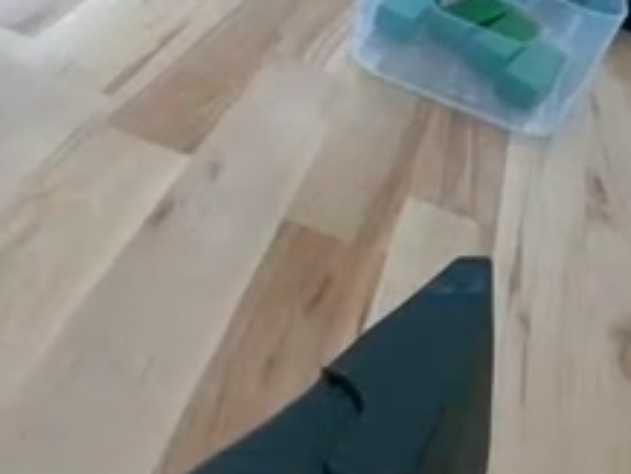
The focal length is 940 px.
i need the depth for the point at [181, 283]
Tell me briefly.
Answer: Roughly 337 millimeters from the viewpoint.
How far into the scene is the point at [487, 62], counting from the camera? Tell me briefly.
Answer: Roughly 482 millimeters from the viewpoint.
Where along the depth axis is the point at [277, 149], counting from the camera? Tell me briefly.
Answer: 419 millimeters from the camera.
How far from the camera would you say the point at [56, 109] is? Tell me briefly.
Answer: 399 millimeters, roughly.
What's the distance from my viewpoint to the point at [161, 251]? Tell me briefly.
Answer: It's about 347 millimeters away.
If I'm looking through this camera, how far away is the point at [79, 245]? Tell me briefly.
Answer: Looks like 339 millimeters.
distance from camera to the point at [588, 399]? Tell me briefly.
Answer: Roughly 339 millimeters.
